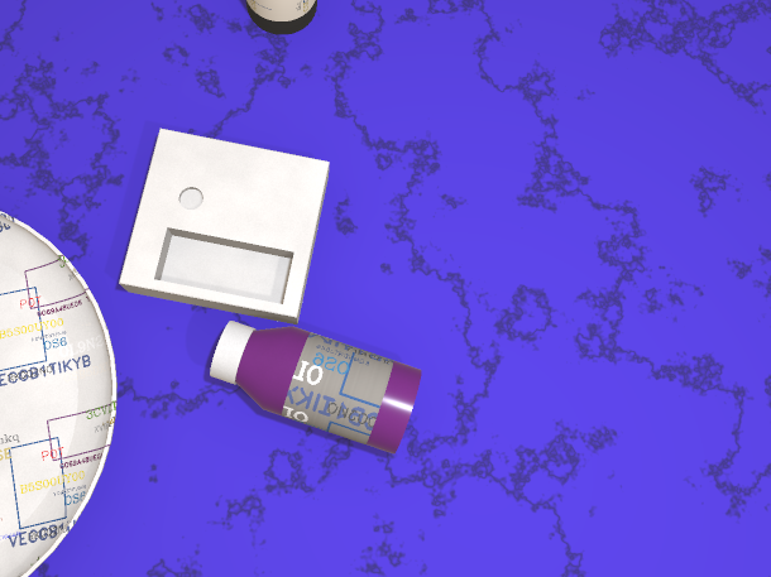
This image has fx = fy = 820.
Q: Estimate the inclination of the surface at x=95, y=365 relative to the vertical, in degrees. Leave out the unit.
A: 66
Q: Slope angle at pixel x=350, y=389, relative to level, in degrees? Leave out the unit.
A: 2
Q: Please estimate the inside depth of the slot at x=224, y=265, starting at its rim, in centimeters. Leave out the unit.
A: 1.5
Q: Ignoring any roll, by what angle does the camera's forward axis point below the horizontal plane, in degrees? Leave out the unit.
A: 77
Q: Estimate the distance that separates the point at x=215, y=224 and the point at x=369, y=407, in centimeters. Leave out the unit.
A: 12.7
